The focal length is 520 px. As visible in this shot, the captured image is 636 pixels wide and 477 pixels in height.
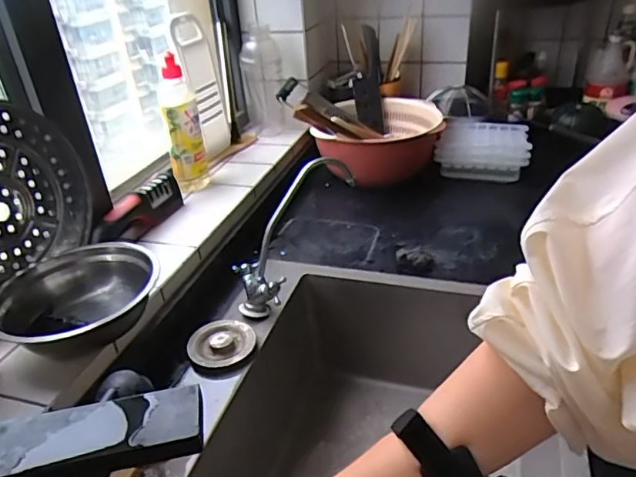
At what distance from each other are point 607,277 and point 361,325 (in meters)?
0.615

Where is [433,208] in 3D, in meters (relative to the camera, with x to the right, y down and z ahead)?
(0.220, -0.058, 0.991)

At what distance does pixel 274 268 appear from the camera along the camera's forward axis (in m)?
0.831

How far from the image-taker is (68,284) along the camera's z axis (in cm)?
64.9

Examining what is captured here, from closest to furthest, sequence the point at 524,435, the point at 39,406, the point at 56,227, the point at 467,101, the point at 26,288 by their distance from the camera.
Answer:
the point at 524,435
the point at 39,406
the point at 26,288
the point at 56,227
the point at 467,101

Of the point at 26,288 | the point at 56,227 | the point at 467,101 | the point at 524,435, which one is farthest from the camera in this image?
the point at 467,101

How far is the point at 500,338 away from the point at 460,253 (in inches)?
20.25

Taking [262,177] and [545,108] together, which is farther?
[545,108]

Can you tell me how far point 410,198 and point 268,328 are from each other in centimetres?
45.0

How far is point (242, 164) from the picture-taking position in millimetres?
1029

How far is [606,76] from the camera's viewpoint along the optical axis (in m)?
1.228

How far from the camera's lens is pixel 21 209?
2.098 ft

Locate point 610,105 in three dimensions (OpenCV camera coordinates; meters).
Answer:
(0.665, -0.302, 1.188)

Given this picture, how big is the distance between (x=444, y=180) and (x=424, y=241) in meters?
0.245

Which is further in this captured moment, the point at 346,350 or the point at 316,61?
the point at 316,61

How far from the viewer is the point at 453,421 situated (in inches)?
13.82

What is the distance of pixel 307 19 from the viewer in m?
1.083

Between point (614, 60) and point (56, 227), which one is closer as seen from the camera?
point (56, 227)

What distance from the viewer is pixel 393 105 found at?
117.8cm

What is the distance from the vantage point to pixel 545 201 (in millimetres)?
337

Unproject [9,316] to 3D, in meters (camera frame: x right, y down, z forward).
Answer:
(-0.343, 0.087, 0.581)

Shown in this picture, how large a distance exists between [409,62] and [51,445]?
3.825ft

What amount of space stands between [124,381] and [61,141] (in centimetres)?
38.4
